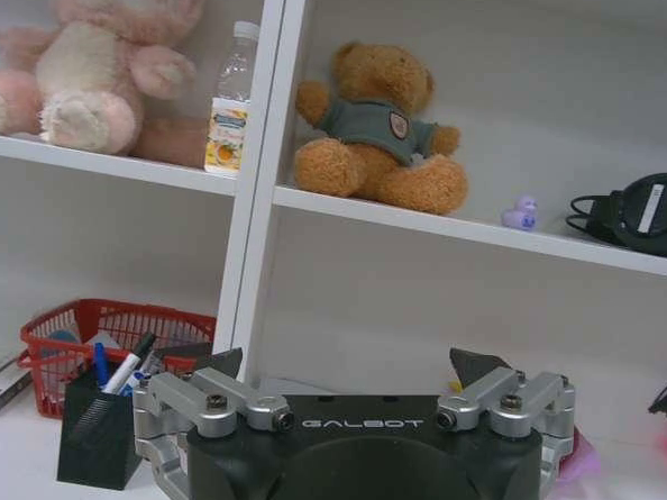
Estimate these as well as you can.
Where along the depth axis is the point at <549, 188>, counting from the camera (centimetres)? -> 71 centimetres
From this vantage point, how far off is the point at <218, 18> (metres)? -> 0.64 metres
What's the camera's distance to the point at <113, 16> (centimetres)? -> 53 centimetres
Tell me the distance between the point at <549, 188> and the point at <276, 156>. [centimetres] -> 48 centimetres
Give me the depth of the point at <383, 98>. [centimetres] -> 58 centimetres
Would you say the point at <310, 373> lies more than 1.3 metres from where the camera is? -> no
